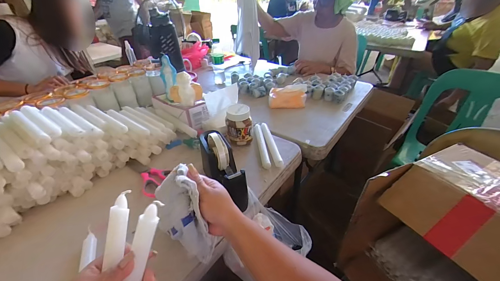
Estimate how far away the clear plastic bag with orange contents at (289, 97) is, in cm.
84.6
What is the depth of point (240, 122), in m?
0.617
